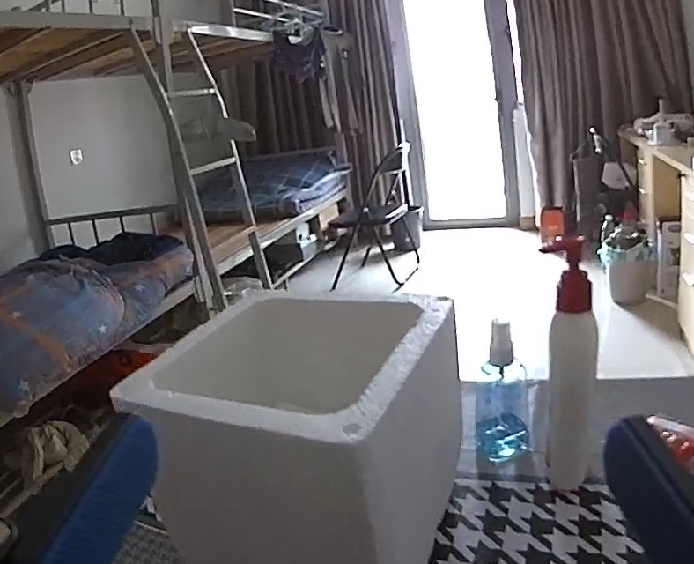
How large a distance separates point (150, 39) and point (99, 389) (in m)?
1.366

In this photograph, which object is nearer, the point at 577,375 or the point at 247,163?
the point at 577,375

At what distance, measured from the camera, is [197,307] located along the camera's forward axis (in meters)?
2.424

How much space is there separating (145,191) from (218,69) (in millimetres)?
1110

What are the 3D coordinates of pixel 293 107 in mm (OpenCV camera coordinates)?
(-408, -1293, 3880)

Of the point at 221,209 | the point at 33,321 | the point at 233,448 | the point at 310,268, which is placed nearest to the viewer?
the point at 233,448

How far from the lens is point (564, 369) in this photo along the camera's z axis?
348 millimetres

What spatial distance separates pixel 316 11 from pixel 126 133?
5.293ft

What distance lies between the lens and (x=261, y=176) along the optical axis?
3.521 meters

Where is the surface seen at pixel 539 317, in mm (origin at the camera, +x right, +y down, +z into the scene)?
(871, 166, 2343)

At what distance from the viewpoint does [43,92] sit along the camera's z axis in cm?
233.6

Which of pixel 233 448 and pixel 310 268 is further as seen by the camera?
pixel 310 268

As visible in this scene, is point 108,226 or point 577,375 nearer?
point 577,375

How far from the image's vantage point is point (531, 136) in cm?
337.9

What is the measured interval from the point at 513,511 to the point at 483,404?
9.5cm

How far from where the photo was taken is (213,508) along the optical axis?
0.289 metres

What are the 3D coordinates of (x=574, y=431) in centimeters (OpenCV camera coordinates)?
(16.3, 10.9, 35.6)

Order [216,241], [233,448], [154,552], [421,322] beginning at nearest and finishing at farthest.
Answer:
[233,448]
[421,322]
[154,552]
[216,241]

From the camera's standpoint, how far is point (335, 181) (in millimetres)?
3553

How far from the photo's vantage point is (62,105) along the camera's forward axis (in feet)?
8.099

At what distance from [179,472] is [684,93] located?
3749mm

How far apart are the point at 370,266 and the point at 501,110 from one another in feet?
4.861

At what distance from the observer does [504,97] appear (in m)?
3.535
